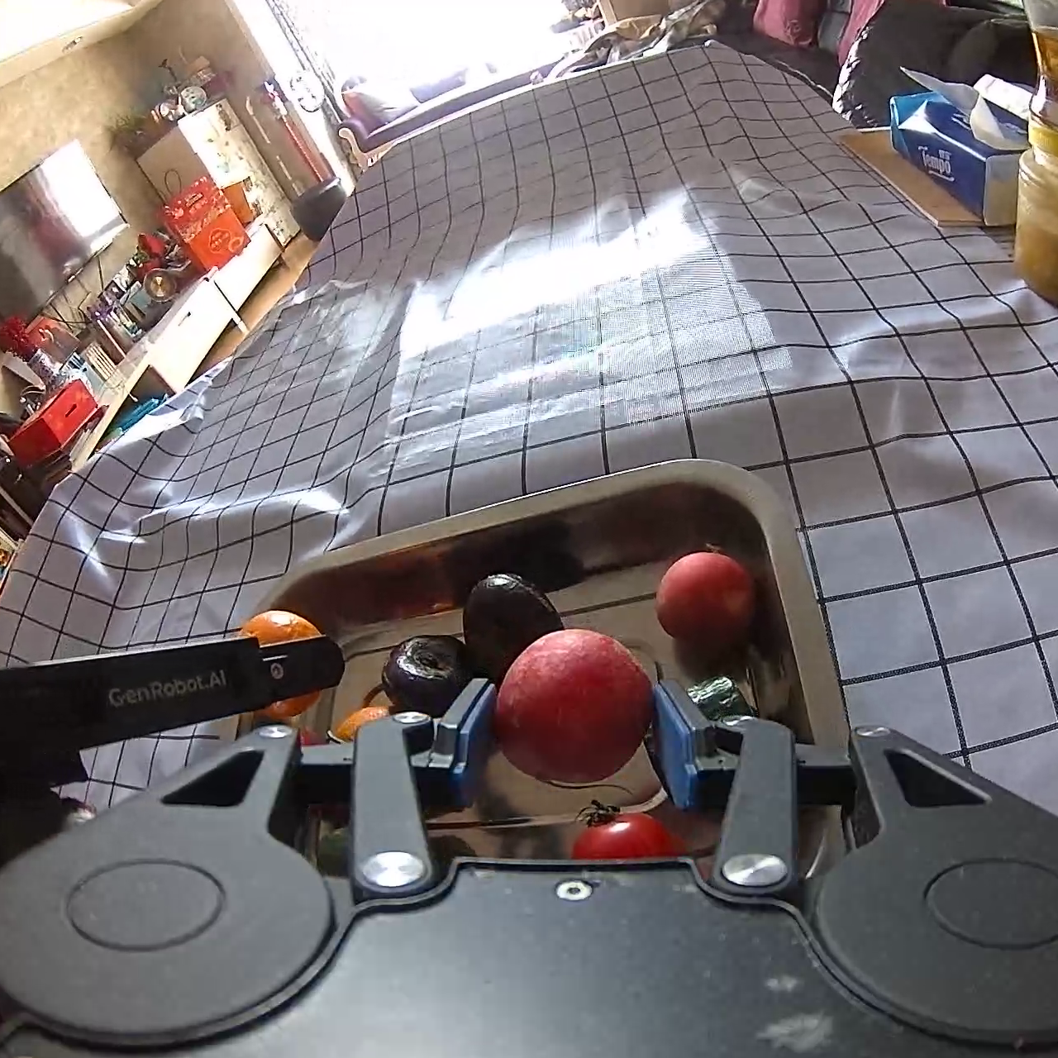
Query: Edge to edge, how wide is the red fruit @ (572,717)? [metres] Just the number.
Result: 0.032
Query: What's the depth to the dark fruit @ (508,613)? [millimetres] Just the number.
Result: 228
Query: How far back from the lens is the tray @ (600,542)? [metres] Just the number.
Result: 0.251
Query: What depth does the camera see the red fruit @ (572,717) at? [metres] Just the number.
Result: 0.120
